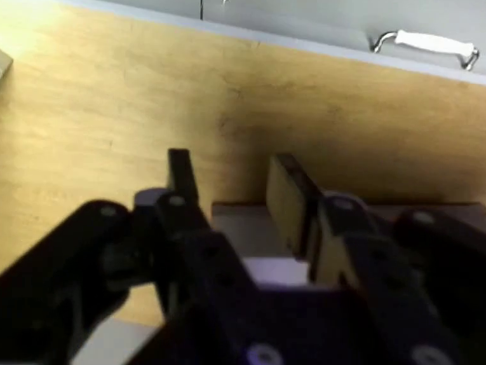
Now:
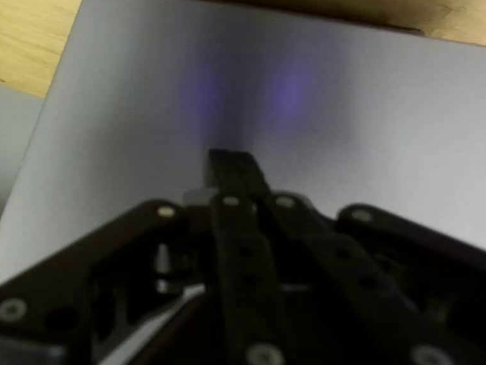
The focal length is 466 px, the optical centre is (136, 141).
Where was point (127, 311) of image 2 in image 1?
on the gripper
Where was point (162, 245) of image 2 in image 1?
on the gripper
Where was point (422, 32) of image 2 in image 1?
[482, 204]
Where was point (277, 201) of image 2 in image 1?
on the gripper
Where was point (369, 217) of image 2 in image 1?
on the gripper
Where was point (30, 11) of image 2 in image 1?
hidden
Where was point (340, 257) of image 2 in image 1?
on the gripper
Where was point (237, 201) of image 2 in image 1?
on the gripper
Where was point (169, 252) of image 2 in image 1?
on the gripper
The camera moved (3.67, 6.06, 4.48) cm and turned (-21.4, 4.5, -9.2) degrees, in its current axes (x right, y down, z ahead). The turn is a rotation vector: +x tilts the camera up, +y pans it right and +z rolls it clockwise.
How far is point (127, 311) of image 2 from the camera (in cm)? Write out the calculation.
Match in image 1: it moves with the camera, so can't triangulate
Depth by eye ~ 11.2 cm
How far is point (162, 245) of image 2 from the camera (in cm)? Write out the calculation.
Match in image 1: it moves with the camera, so can't triangulate
Depth by eye ~ 11.4 cm
